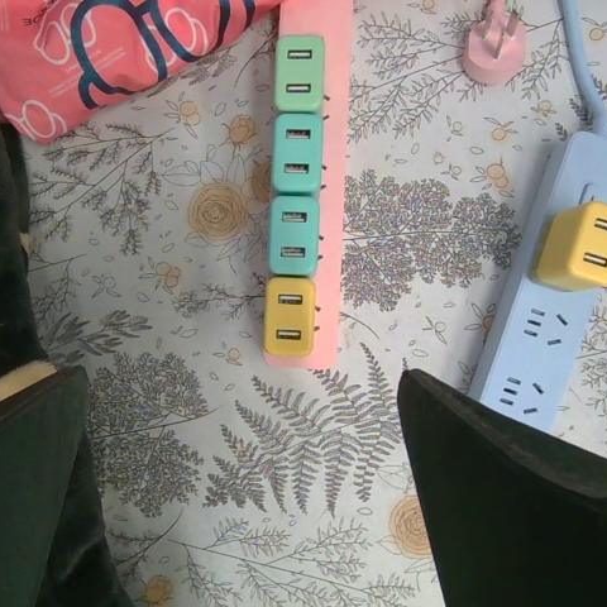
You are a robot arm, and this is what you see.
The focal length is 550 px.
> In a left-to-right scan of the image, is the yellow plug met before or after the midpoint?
After
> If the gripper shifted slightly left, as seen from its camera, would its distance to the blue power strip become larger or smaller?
Larger
